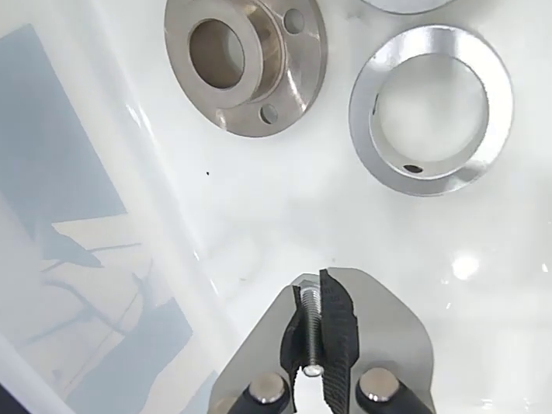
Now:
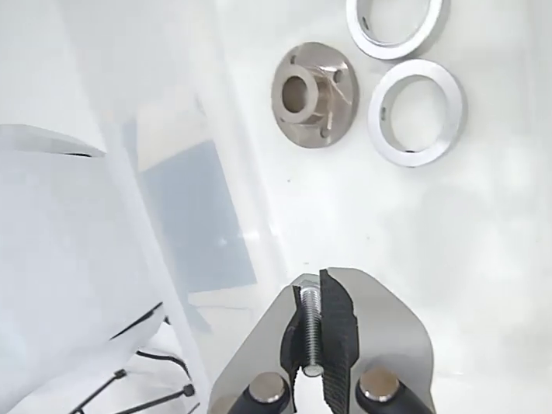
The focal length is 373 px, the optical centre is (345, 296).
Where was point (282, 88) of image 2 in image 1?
[191, 34]
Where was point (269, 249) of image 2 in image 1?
[184, 258]
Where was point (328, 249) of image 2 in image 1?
[274, 268]
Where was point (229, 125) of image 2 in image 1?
[92, 72]
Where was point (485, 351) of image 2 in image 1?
[468, 385]
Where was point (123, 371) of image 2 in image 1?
out of view
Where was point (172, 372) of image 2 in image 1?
[60, 298]
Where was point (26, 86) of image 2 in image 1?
out of view
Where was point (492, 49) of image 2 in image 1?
out of view
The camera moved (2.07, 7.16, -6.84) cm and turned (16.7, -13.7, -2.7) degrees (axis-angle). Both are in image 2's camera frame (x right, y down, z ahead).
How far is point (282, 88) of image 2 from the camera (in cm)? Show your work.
Match in image 1: (191, 34)
Lens distortion: too large to triangulate
Depth ≈ 20.3 cm
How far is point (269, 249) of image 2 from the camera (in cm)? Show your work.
Match in image 1: (184, 258)
Lens distortion: small
With the camera's turn undone = (184, 258) rotated by (-16.7, 13.7, 2.7) degrees = (280, 362)
Disparity in y = 362 − 249 = 113 px
Pixels from centre = 362 − 296 = 66 px
Depth = (focal length × move down − pixels from centre × move ahead) ÷ disparity = (373 × 7.16 − 66 × (-6.84)) ÷ 113 = (2670.68 − (-451.44)) ÷ 113 = 3122.12 ÷ 113 = 27.6 cm
